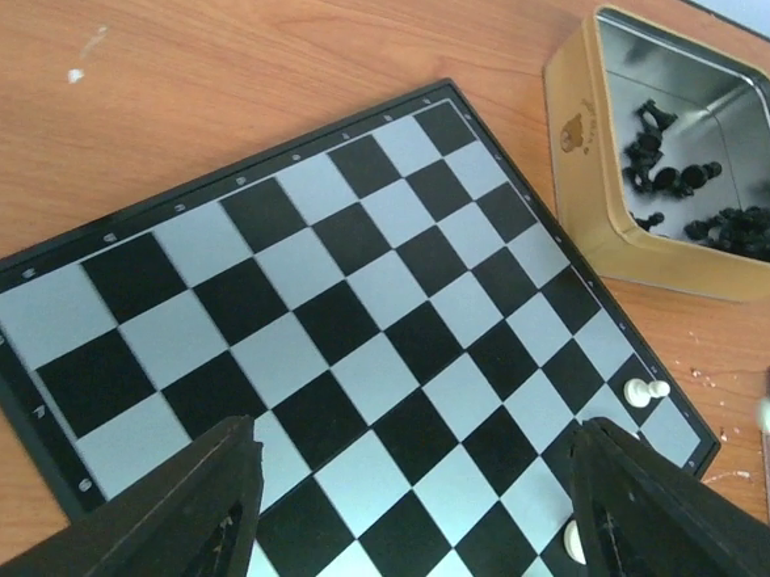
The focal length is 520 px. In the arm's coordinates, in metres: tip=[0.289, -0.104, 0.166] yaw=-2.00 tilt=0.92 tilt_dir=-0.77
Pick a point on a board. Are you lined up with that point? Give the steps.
Board: at (366, 289)
Spot straight below the gripper: (288, 473)
Error right in the image ≈ 0.030 m
Error up in the image ≈ 0.085 m
Image right, in the arm's axes = (cos(yaw), sin(yaw)) = (cos(-2.00), sin(-2.00)) = (-0.416, -0.909)
Image up, in the arm's axes = (-sin(yaw), cos(yaw)) = (0.909, -0.416)
Move = error right × image right + error up × image up = 0.030 × (-0.416, -0.909) + 0.085 × (0.909, -0.416) = (0.065, -0.063) m
New position = tip + move = (0.289, -0.104) + (0.065, -0.063) = (0.354, -0.167) m
Distance to move = √(0.065² + (-0.063)²) = 0.091 m
Lined up (within 0.02 m)? 0.091 ≥ 0.02, so no
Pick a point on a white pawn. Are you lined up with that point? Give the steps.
White pawn: at (640, 392)
Spot straight below the gripper: (288, 473)
Error right in the image ≈ 0.189 m
Error up in the image ≈ 0.043 m
Image right, in the arm's axes = (cos(yaw), sin(yaw)) = (cos(-2.00), sin(-2.00)) = (-0.416, -0.909)
Image up, in the arm's axes = (-sin(yaw), cos(yaw)) = (0.909, -0.416)
Move = error right × image right + error up × image up = 0.189 × (-0.416, -0.909) + 0.043 × (0.909, -0.416) = (-0.040, -0.190) m
New position = tip + move = (0.289, -0.104) + (-0.040, -0.190) = (0.249, -0.294) m
Distance to move = √((-0.040)² + (-0.190)²) = 0.194 m
Lined up (within 0.02 m)? 0.194 ≥ 0.02, so no
